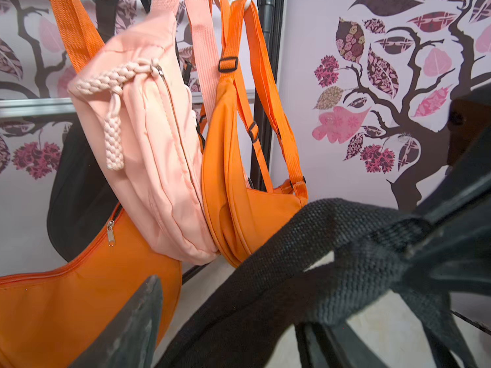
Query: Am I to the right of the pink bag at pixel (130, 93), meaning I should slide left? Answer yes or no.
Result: yes
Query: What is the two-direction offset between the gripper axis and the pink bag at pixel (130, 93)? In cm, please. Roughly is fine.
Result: left by 9; up by 5
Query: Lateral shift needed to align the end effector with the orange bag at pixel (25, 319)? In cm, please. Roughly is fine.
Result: left by 19
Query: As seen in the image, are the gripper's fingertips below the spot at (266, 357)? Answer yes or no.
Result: no
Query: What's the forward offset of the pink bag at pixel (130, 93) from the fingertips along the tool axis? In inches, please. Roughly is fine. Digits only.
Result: 6
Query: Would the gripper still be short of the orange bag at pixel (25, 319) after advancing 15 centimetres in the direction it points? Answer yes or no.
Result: no
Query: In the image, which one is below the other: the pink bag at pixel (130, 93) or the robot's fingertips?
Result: the robot's fingertips
